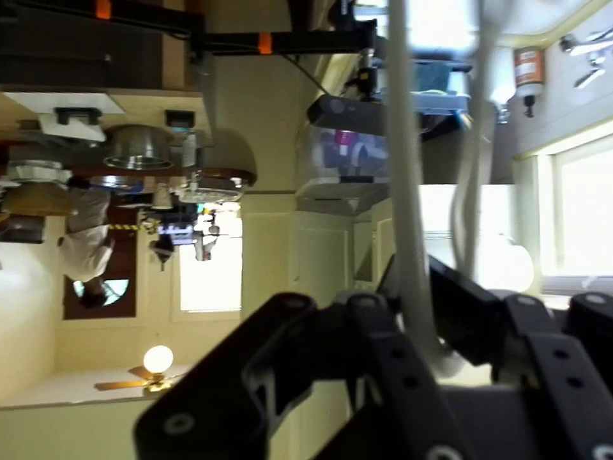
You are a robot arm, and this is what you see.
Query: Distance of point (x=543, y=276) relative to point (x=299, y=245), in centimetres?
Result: It comes to 104.5 cm.
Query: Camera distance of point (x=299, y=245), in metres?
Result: About 2.069 m.
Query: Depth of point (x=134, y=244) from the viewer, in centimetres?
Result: Approximately 473.7 cm.
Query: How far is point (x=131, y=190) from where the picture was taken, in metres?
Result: Estimated at 2.211 m.
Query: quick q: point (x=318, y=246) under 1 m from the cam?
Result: No.
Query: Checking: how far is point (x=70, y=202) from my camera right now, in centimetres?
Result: Depth: 219.0 cm.
